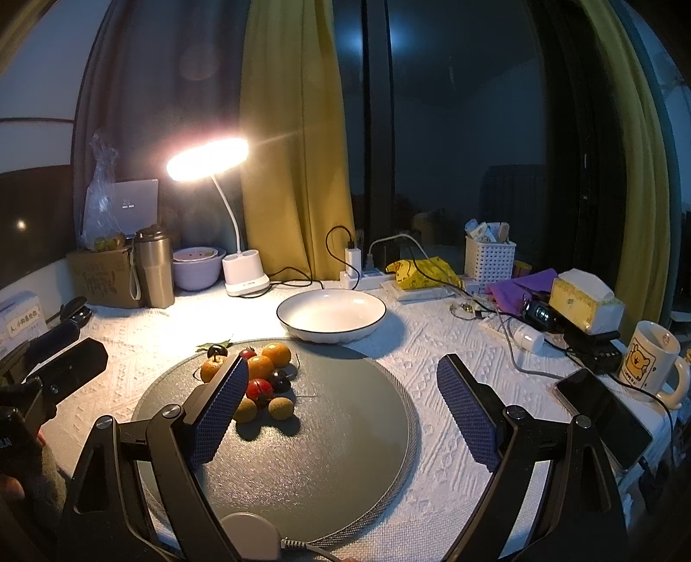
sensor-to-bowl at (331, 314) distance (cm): 45.9
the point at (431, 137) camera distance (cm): 60.3
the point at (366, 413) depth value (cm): 24.7
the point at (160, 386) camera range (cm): 25.8
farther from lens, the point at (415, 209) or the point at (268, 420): point at (415, 209)
